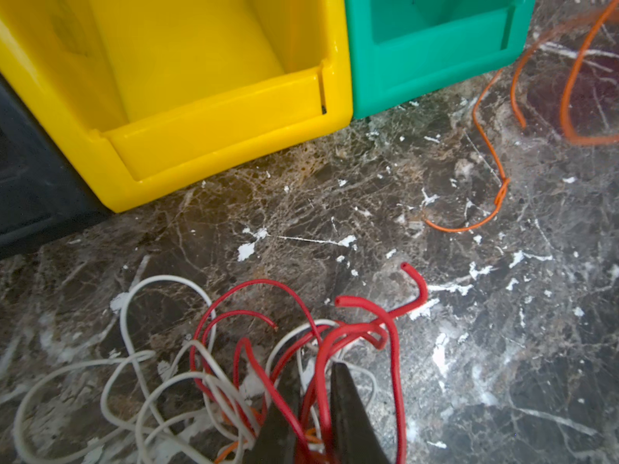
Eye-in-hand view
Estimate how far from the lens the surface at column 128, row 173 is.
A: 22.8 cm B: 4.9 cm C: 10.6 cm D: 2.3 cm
C: 10.6 cm
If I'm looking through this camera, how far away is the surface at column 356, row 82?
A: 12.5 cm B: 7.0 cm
A: 12.5 cm
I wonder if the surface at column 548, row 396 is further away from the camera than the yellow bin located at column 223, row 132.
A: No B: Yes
B: Yes
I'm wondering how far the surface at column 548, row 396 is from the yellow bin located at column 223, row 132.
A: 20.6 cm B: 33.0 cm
A: 20.6 cm
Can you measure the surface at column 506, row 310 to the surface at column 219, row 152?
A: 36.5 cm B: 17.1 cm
B: 17.1 cm
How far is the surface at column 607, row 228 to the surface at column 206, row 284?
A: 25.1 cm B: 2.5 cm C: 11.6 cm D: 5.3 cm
A: 25.1 cm
